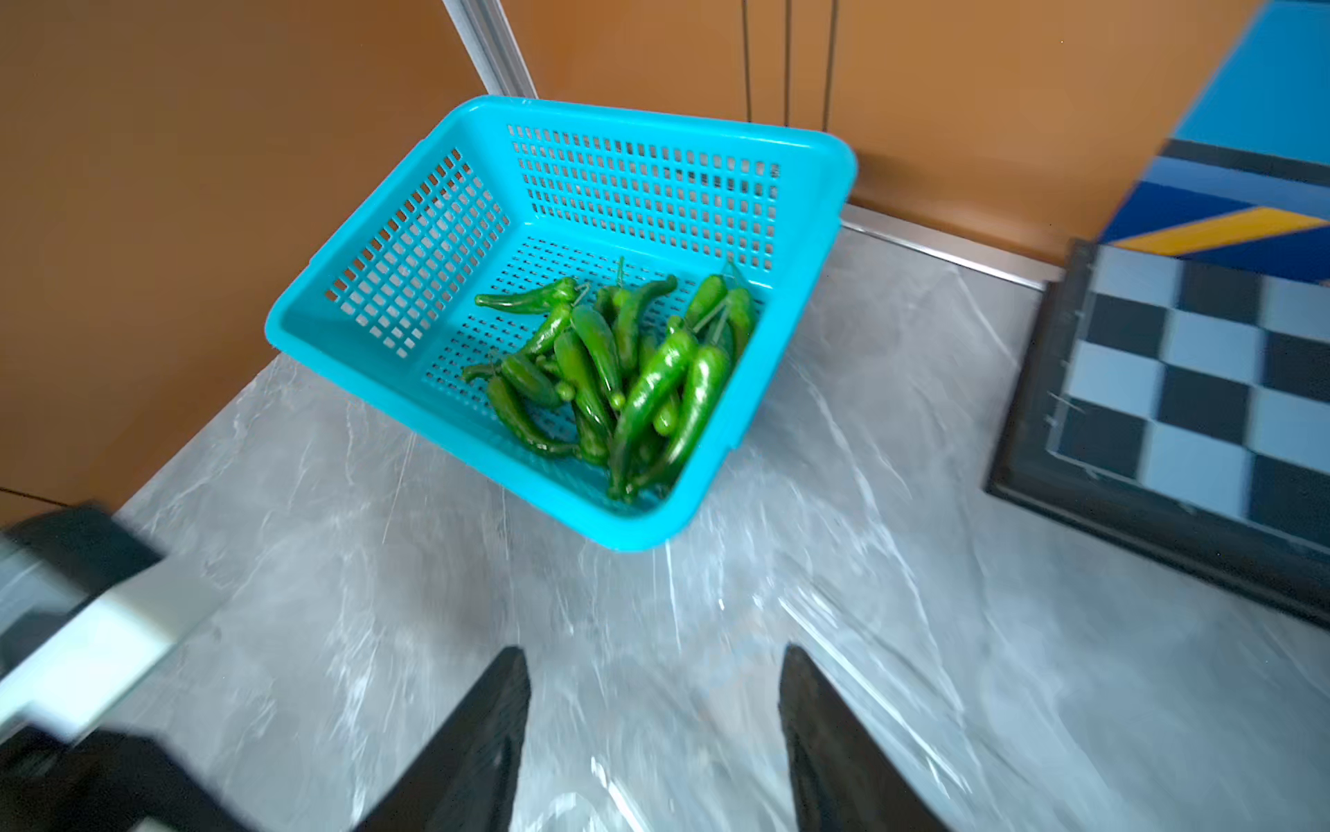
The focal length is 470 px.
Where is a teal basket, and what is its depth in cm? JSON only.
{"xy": [533, 192], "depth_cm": 45.2}
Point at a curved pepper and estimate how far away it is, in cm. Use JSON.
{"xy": [533, 301], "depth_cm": 40.4}
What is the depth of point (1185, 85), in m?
0.247
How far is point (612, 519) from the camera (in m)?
0.208
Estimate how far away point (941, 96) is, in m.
0.322
